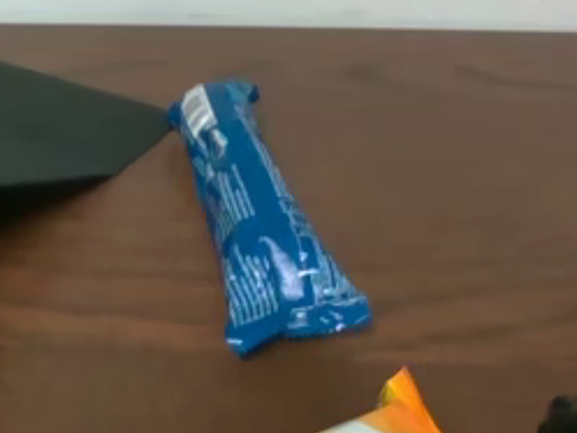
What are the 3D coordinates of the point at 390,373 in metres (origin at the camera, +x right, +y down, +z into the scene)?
(0.039, 0.063, 0.315)

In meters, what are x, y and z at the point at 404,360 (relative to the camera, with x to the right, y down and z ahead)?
(0.046, 0.058, 0.322)

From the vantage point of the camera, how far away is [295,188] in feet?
1.367

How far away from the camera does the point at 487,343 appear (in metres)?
0.335

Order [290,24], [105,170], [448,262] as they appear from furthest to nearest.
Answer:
[290,24]
[105,170]
[448,262]

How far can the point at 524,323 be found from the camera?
348mm

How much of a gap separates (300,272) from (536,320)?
11.2 centimetres

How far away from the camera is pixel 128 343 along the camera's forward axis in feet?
1.022

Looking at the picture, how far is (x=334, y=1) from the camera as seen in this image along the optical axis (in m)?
0.603

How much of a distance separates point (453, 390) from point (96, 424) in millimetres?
140

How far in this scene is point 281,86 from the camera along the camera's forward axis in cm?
51.6

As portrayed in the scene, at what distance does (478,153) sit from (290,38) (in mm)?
191

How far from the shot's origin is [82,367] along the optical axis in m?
0.299

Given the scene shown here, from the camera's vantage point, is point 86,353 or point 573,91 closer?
point 86,353

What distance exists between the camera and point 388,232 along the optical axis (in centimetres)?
39.2

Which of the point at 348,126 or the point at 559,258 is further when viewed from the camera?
the point at 348,126

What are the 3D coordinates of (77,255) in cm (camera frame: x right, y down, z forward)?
(-10.2, 1.9, 35.4)

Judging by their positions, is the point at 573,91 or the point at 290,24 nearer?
the point at 573,91

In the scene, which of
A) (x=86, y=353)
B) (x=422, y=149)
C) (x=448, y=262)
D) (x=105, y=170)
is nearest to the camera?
(x=86, y=353)

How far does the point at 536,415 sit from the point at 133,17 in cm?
43.5

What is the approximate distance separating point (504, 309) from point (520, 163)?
130 mm

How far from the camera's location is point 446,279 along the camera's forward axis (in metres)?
0.366

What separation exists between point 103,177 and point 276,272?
143 mm
